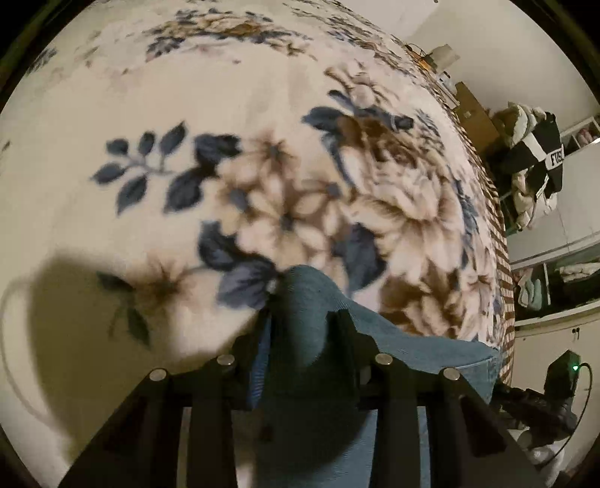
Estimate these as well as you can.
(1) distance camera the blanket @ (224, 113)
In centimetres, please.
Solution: around 13.3 centimetres
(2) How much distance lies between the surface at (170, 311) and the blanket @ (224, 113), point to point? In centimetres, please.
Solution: around 13.1 centimetres
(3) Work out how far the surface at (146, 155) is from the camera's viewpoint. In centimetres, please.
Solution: around 10.2 centimetres
